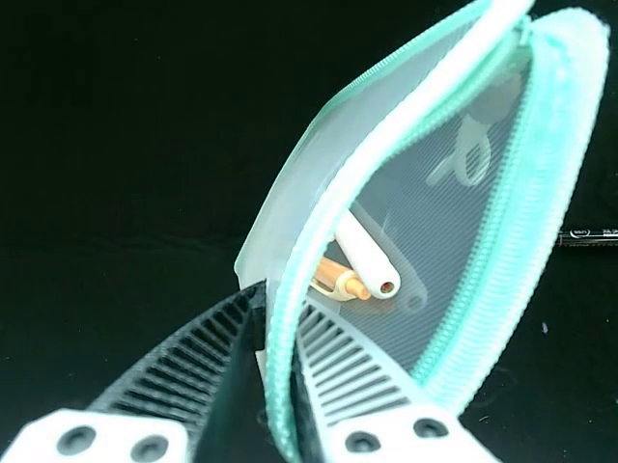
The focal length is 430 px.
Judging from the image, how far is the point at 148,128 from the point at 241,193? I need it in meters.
That's roughly 0.085m.
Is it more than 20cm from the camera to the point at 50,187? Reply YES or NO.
YES
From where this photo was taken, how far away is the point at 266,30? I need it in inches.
The camera is 11.7in from the point at 266,30.
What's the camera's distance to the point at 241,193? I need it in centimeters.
It's about 29.7cm away.
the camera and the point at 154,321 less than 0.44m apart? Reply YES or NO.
YES
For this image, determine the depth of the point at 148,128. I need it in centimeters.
Close to 31.2cm.
